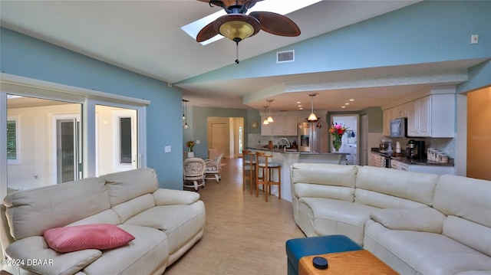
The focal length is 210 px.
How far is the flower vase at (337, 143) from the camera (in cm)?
424.2
